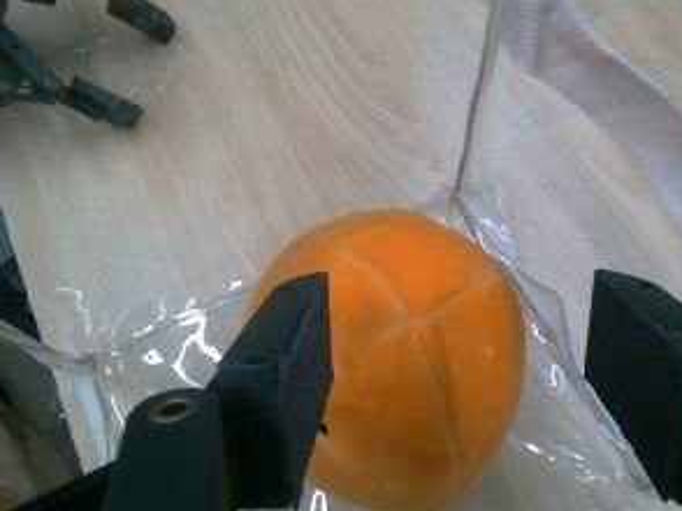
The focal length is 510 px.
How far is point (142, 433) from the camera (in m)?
0.063
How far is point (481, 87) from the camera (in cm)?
21.5
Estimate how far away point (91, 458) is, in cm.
26.1
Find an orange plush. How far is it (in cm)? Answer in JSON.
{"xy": [430, 335], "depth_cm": 14.8}
